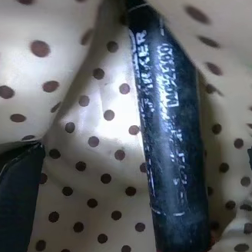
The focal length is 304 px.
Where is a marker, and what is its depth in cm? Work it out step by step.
Location: (172, 156)
Edge pixels: (142, 137), (200, 129)
Size in the image = √((200 − 142)² + (137 − 129)²) = 59 px
Real size ≈ 1.7 cm
Depth = focal length × real size / size in the image = 304 × 1.7 / 59 = 8.8 cm
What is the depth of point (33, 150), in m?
0.09
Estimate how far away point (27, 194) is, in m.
0.08
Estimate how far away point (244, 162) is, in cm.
10.6
